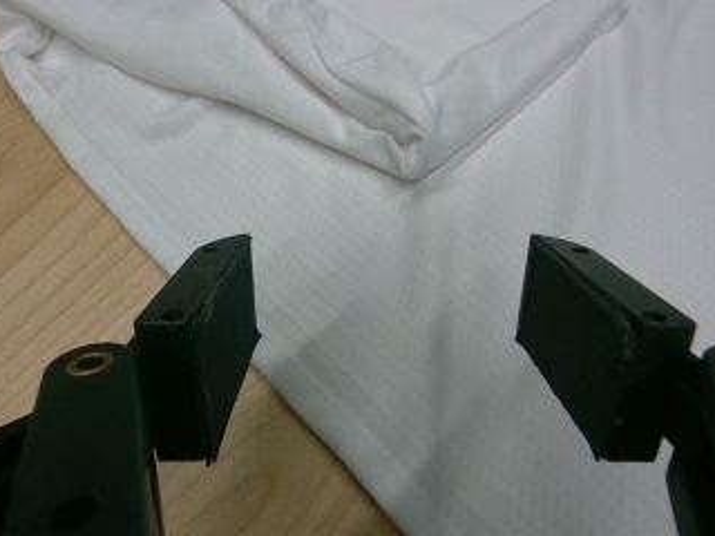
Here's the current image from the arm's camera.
Q: How much distance separates the camera from the spot at pixel [12, 327], in cm?
A: 12.4cm
Q: Give the pixel coordinates of the shirt.
A: [548, 135]
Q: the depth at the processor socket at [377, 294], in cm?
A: Processor socket not found
